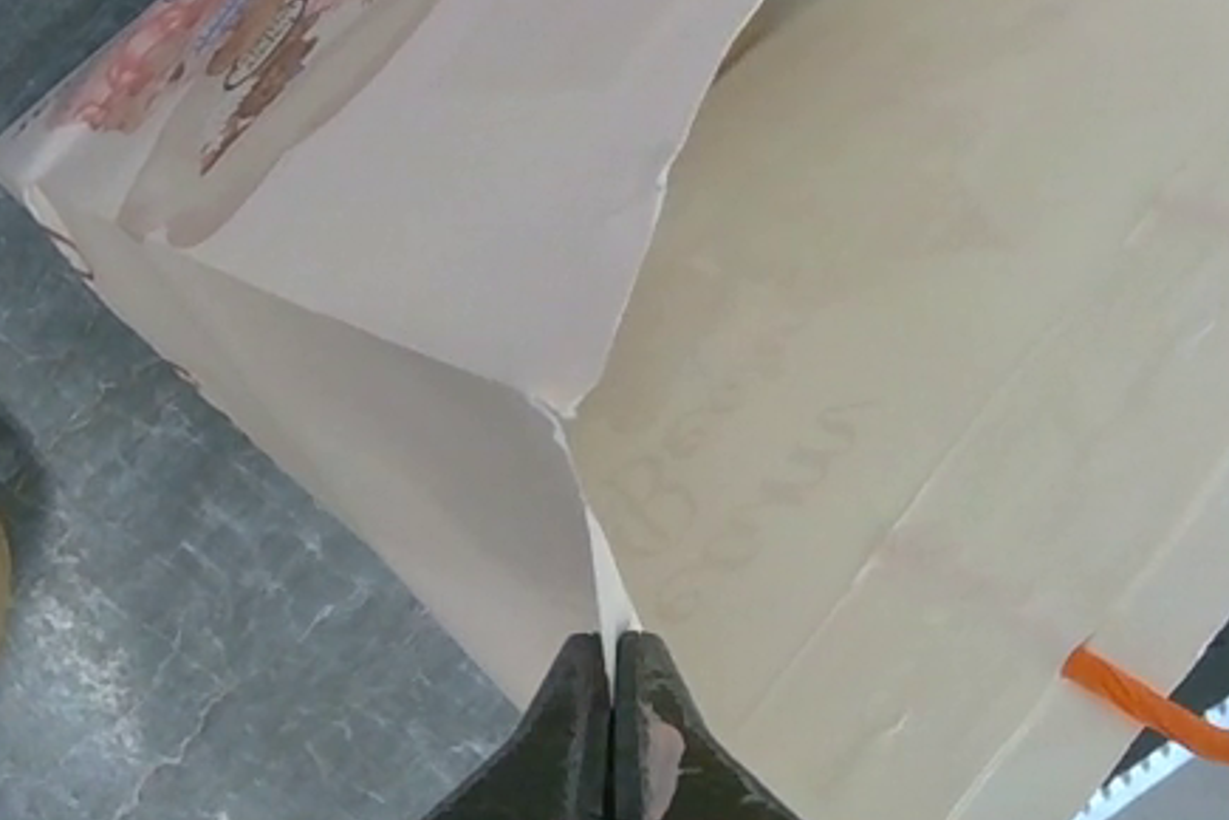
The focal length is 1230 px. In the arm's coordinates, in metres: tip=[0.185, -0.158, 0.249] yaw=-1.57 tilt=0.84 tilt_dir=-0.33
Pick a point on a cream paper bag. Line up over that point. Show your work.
Cream paper bag: at (888, 417)
Going straight down, the gripper lands at: (360, 484)
Offset right in the picture ≈ 0.078 m
Offset up in the picture ≈ 0.024 m
Picture right, in the arm's axes = (cos(yaw), sin(yaw)) = (cos(-1.57), sin(-1.57)) = (0.001, -1.000)
Picture up, in the arm's axes = (-sin(yaw), cos(yaw)) = (1.000, 0.001)
Move = offset right × picture right + offset up × picture up = 0.078 × (0.001, -1.000) + 0.024 × (1.000, 0.001) = (0.024, -0.078) m
Goal = tip + move = (0.185, -0.158) + (0.024, -0.078) = (0.209, -0.236) m
Distance to move = √(0.024² + (-0.078)²) = 0.082 m
Lined up already (within 0.02 m)? 0.082 ≥ 0.02, so no
